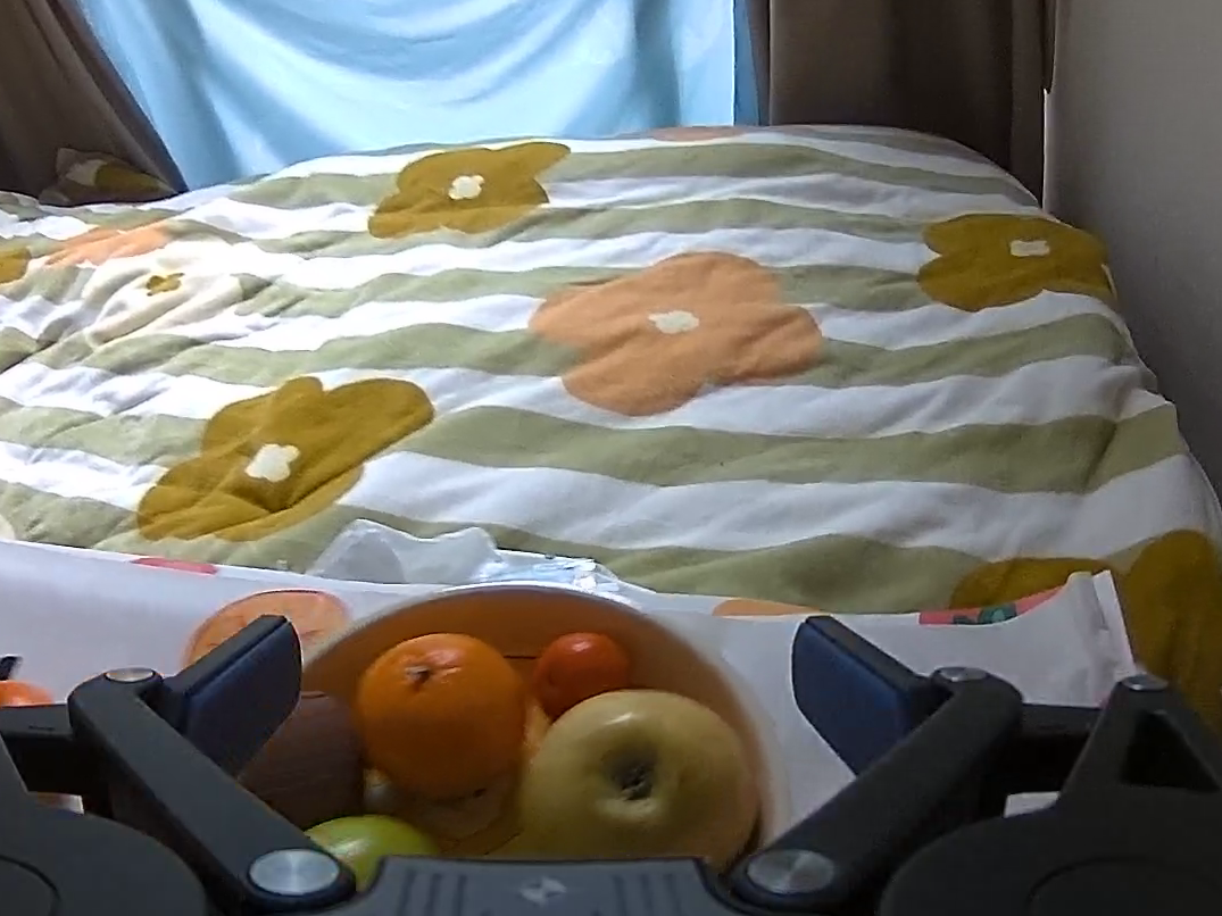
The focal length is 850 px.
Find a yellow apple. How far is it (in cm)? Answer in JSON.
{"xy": [638, 780], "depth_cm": 22.7}
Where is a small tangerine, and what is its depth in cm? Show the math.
Pixel: (583, 668)
Endpoints: (534, 688), (624, 647)
Size in the image = √((624 - 534)² + (688 - 647)²) = 99 px
Real size ≈ 3.5 cm
Distance = focal length · real size / size in the image = 850 · 3.5 / 99 = 30.1 cm
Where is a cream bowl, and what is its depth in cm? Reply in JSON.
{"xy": [693, 669], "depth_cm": 29.0}
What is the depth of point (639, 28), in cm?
140.2
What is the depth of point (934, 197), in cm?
98.0
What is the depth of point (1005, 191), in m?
0.995
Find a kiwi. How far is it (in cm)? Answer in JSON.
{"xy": [314, 757], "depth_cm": 27.0}
